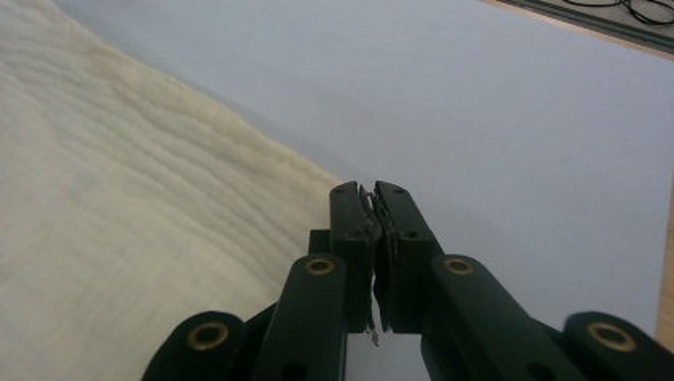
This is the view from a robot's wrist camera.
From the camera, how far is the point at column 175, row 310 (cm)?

14 cm

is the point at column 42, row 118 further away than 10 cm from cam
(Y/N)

Y

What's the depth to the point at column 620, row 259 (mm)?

156 mm

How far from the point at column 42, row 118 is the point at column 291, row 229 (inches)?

6 in

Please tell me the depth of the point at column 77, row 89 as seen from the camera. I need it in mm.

205 mm

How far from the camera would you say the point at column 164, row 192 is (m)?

0.17 m

